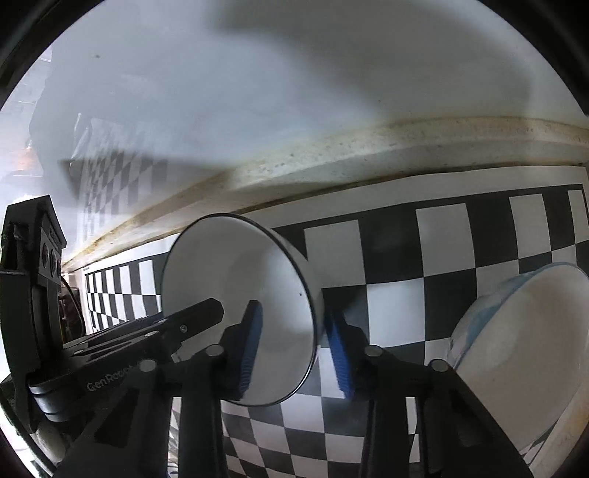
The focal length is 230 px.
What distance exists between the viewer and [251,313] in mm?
111

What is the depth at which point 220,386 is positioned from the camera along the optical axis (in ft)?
0.22

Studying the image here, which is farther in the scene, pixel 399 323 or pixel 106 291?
pixel 106 291

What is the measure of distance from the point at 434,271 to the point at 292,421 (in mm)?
151

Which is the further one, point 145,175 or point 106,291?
point 106,291

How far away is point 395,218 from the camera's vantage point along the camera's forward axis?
0.12 m

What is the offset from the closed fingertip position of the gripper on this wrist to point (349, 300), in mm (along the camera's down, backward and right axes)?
(-6, -2, 34)

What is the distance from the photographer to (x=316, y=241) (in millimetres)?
141

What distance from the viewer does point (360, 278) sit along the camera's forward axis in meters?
0.13

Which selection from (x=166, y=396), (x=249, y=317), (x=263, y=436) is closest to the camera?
(x=166, y=396)

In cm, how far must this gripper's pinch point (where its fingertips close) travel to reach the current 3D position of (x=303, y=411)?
8.6

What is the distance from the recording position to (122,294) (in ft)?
0.81

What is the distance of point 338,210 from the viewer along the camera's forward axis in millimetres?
135

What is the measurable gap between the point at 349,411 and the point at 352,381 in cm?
9.3

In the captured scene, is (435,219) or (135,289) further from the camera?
(135,289)

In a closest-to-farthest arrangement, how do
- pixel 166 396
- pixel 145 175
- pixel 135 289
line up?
1. pixel 166 396
2. pixel 145 175
3. pixel 135 289

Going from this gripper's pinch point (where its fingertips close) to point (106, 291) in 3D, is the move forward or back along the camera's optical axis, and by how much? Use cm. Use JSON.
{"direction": "forward", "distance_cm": 15.0}

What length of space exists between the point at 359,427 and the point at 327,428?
25 millimetres

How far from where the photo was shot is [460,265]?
10.4cm

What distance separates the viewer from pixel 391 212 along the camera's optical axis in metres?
0.12

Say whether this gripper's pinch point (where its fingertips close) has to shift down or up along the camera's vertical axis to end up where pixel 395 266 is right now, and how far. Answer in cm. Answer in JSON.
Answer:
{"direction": "up", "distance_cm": 2.7}

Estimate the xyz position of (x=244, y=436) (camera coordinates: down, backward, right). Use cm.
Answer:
(18.0, -15.9, -4.6)

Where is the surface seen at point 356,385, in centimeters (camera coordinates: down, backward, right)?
(4.7, -6.5, 2.2)

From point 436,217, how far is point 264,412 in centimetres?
19.2

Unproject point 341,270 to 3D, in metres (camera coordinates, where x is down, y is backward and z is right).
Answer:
(0.013, -0.134, 0.030)

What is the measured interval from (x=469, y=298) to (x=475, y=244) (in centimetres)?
3.2

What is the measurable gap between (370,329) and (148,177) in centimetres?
17.9
